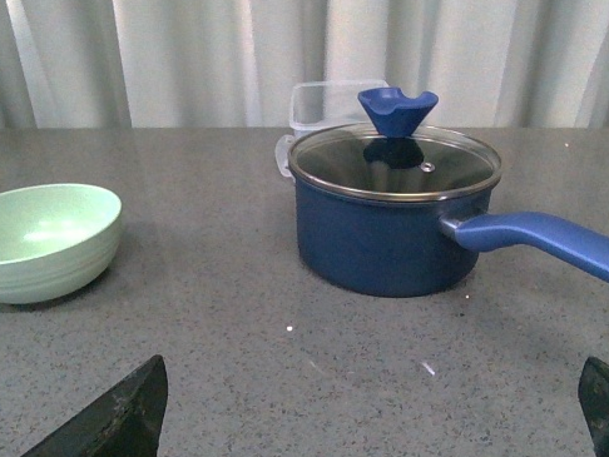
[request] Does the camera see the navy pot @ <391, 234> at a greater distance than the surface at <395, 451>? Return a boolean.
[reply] true
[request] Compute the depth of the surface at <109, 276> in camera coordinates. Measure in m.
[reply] 0.416 metres
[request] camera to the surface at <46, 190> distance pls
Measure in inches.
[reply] 17.6 inches
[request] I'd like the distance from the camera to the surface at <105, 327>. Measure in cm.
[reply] 35.6 centimetres
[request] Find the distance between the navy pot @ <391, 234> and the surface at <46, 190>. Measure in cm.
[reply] 30.6 centimetres
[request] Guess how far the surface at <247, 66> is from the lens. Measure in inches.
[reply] 29.7 inches
